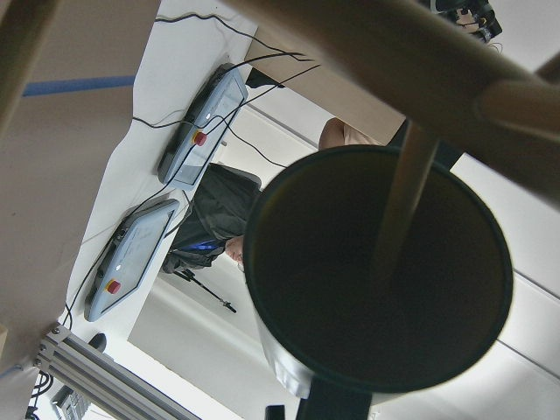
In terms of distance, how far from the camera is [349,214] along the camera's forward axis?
15.4 cm

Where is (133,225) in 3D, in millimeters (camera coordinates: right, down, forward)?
(-315, 28, 873)

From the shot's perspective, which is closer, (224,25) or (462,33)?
(462,33)

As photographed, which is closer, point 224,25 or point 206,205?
point 224,25

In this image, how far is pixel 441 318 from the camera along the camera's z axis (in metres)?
0.143

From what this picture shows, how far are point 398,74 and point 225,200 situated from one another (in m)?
1.551

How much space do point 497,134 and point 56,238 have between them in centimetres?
45.2

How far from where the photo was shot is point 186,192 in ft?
3.840

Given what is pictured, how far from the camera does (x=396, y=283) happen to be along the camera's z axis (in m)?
0.170

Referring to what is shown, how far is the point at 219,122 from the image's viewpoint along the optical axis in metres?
0.966

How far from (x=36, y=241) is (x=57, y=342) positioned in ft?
0.682

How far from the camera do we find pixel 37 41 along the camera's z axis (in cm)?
10.2

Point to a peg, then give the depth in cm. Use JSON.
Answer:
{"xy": [404, 201], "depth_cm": 12.8}

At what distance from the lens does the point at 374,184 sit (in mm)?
143

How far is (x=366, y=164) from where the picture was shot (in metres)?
0.136

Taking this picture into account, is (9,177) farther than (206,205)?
No

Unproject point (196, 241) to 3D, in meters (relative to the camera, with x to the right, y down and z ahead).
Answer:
(-0.350, 0.119, 1.697)

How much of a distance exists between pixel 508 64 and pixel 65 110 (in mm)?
337
